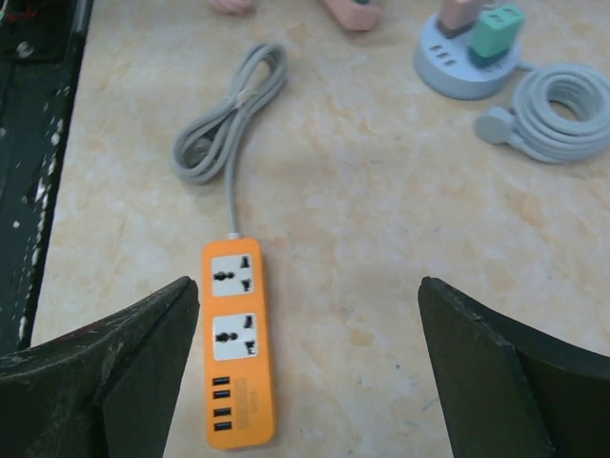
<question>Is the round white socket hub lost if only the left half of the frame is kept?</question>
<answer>yes</answer>
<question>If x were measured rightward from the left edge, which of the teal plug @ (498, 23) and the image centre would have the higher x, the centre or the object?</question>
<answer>the object</answer>
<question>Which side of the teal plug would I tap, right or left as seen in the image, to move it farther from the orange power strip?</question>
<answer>left</answer>
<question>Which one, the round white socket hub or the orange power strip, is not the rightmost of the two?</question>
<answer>the orange power strip</answer>
